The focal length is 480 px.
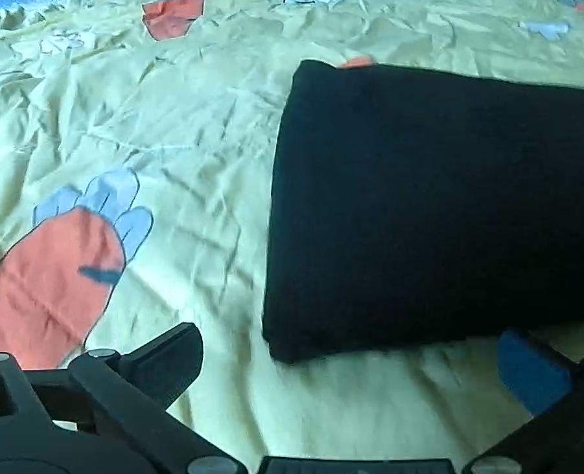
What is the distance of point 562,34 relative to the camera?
1.447ft

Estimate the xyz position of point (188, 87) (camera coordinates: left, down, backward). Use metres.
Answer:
(0.089, -0.124, -0.387)

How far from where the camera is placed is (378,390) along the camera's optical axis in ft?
0.597

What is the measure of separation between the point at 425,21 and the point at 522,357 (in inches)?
17.84

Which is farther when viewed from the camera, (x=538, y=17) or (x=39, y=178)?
(x=538, y=17)

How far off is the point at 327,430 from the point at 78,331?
12.8 centimetres

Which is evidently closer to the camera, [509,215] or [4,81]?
[509,215]

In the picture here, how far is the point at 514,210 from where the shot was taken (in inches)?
8.56

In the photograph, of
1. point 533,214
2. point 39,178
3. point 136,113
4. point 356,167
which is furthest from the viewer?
point 136,113

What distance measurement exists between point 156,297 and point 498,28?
0.444 m

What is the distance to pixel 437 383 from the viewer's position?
0.594ft

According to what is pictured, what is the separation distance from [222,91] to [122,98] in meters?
0.091

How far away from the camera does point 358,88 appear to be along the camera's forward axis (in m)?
0.306

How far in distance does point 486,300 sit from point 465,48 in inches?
12.55

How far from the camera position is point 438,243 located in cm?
20.8

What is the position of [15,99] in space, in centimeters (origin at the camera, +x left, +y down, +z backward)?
(27.1, -12.6, -39.8)

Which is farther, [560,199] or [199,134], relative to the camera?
[199,134]

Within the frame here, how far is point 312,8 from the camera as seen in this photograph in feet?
1.712

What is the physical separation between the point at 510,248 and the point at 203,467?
0.581ft

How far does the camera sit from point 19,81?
1.419 feet

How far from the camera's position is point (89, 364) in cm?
9.6

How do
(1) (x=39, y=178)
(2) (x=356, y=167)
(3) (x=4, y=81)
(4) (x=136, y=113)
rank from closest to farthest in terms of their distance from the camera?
1. (2) (x=356, y=167)
2. (1) (x=39, y=178)
3. (4) (x=136, y=113)
4. (3) (x=4, y=81)

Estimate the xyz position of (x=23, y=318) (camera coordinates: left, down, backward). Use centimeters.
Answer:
(14.4, 4.4, -22.6)
